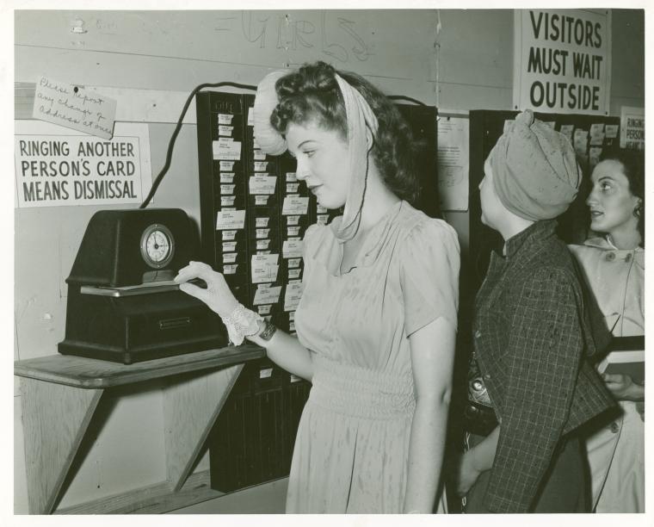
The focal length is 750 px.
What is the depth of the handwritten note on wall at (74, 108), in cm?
221.9
